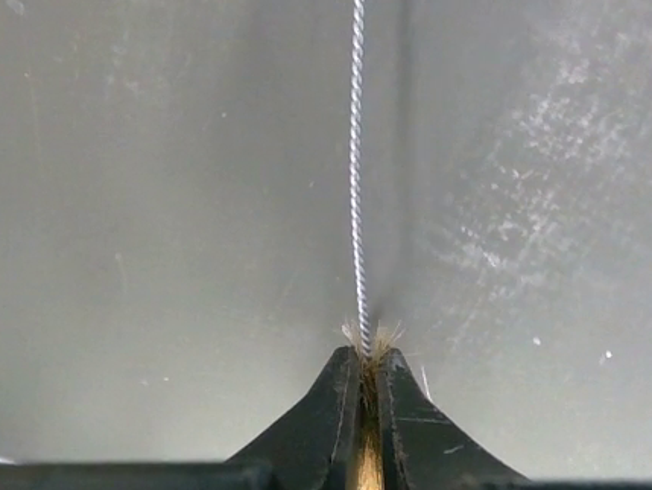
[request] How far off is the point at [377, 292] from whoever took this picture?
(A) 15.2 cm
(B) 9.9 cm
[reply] (A) 15.2 cm
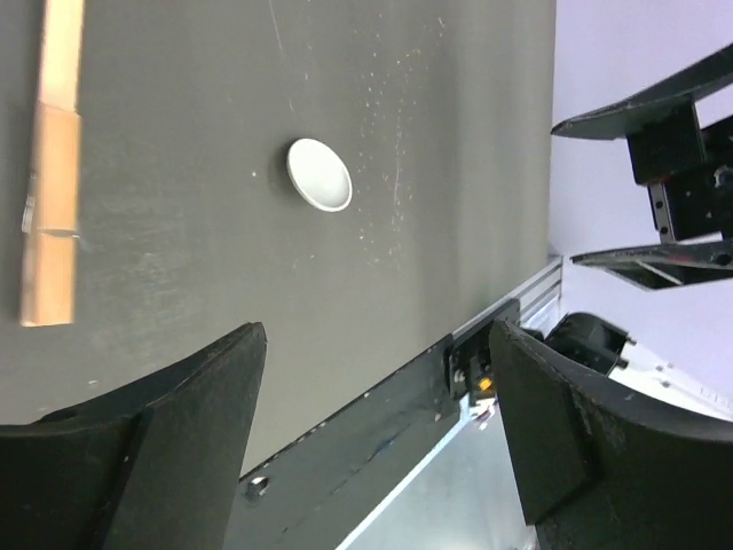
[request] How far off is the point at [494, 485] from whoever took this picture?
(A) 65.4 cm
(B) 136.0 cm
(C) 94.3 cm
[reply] (A) 65.4 cm
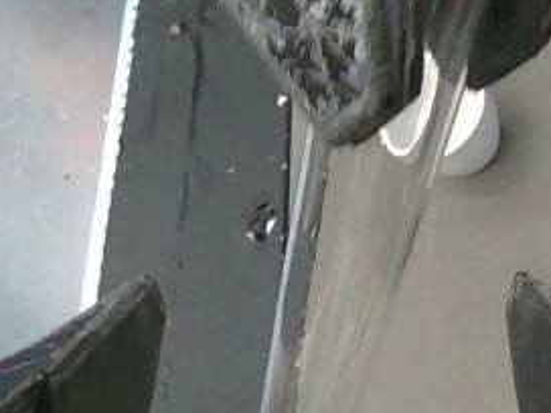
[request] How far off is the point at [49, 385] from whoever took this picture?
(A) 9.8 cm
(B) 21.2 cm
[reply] (A) 9.8 cm
